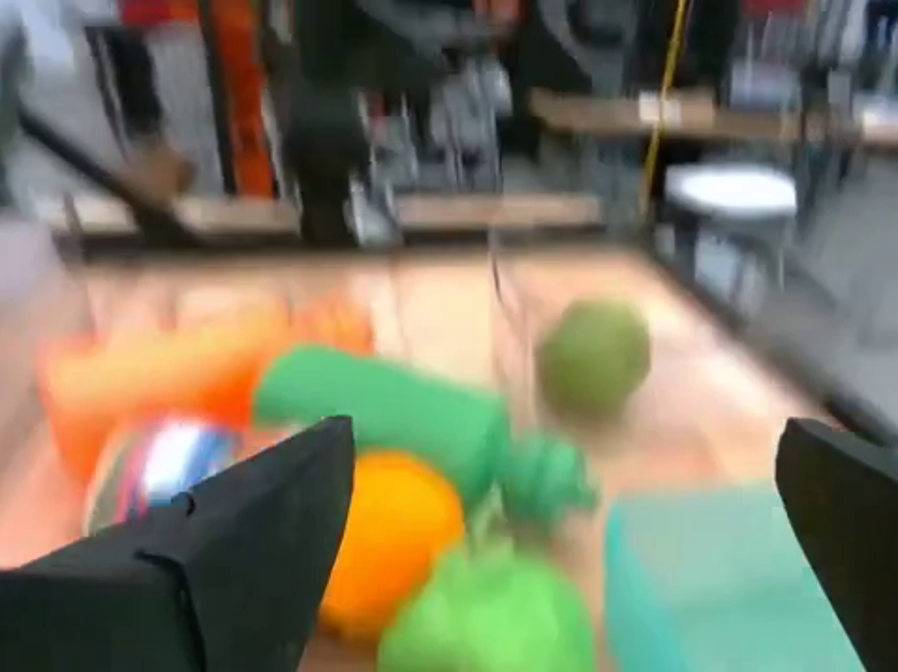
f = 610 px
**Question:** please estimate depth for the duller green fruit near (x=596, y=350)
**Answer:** 38.1 cm from the camera.

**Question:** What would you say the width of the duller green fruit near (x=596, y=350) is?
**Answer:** Somewhere near 7.4 cm.

